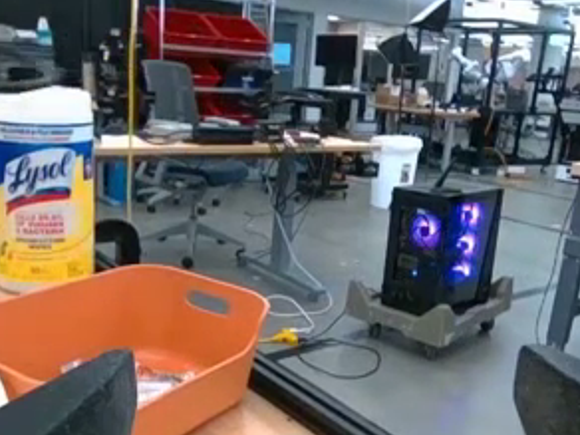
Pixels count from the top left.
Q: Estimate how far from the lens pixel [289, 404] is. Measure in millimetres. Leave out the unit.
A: 463
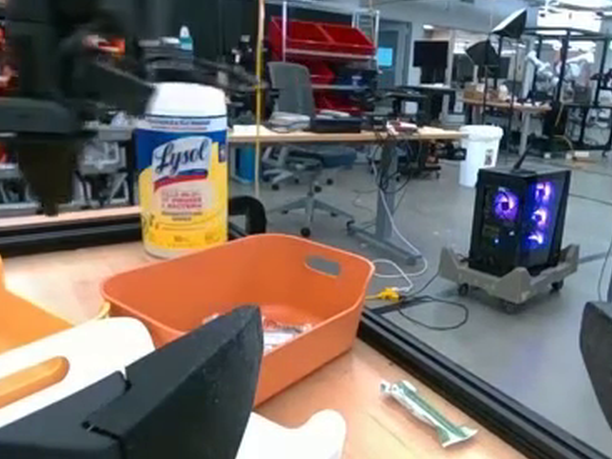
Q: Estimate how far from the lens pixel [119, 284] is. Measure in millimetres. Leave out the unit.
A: 451
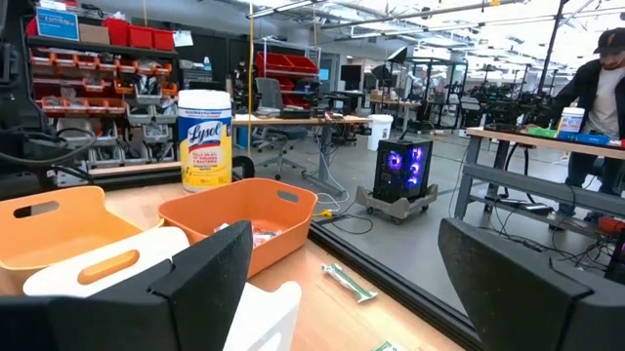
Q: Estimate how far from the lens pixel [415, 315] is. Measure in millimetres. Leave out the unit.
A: 355
